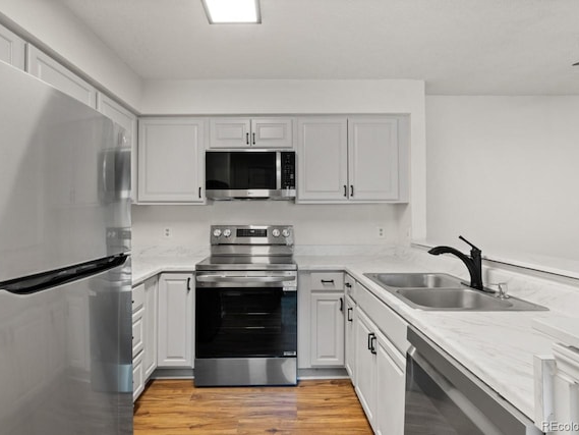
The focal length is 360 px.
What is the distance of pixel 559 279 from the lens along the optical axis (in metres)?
1.43

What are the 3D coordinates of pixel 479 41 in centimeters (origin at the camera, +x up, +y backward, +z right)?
(114, -238, 123)

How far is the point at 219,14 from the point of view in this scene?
6.35ft

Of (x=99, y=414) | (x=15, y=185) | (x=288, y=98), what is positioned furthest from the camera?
(x=288, y=98)

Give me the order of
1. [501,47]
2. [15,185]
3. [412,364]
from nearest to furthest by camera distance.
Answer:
[15,185] → [412,364] → [501,47]

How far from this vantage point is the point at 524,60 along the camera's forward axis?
2.71 metres

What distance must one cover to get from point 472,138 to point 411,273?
192cm

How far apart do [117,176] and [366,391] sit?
1.73m

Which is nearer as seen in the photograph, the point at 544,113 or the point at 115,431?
the point at 115,431

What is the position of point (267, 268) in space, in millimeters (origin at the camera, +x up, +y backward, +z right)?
(-371, -2653, -164)

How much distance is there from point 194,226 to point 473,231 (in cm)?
261

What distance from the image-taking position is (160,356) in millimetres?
2688

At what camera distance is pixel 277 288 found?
2.65m

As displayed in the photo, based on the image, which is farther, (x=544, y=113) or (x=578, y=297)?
(x=544, y=113)

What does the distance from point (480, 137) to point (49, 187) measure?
3612 mm

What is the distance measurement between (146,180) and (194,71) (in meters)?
0.97

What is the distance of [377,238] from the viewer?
3364 mm

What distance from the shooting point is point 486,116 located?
11.5ft

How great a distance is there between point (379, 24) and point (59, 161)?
192cm

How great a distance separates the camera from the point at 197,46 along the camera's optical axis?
2.39 m

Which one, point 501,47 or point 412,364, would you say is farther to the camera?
point 501,47

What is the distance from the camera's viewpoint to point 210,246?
330 centimetres

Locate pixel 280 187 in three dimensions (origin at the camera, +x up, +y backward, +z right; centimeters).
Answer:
(24, -296, -8)
